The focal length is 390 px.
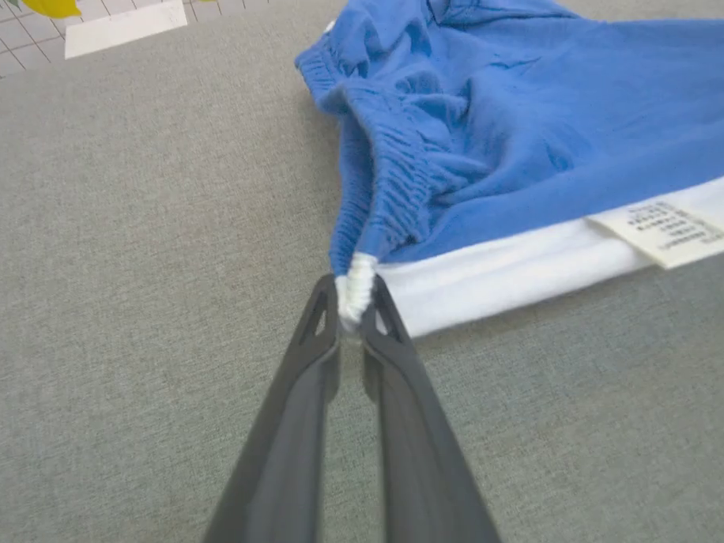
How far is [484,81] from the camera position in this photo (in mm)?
211

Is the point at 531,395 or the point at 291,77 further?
the point at 291,77

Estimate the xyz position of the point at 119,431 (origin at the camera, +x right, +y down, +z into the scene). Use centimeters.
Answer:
(-11.1, 7.4, 16.9)

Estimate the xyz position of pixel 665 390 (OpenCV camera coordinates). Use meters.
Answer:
(0.141, 0.056, 0.187)

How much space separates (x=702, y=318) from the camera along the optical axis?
19.9 centimetres

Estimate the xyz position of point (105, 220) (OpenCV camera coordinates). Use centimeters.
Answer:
(-14.7, -3.0, 20.9)

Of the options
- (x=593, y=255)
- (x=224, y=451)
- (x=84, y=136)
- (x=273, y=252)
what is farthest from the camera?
(x=84, y=136)

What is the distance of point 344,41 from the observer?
0.691 feet

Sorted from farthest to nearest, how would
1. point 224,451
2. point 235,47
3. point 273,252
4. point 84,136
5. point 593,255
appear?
point 235,47 → point 84,136 → point 273,252 → point 224,451 → point 593,255

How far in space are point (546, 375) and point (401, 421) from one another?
0.143 m

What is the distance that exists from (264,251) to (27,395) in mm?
135

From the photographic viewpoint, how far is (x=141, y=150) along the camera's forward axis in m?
0.230

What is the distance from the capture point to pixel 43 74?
275 millimetres

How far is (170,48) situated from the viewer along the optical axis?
0.915 feet

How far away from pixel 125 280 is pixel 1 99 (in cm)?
21.7

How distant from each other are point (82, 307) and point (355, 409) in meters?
0.149

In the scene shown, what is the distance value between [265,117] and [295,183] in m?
0.058

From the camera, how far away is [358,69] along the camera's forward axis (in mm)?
213

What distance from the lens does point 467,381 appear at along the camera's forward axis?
182 millimetres

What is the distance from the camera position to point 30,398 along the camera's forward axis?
173mm

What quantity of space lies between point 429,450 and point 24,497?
0.202 m

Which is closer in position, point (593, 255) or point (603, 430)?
point (593, 255)

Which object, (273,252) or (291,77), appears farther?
(291,77)
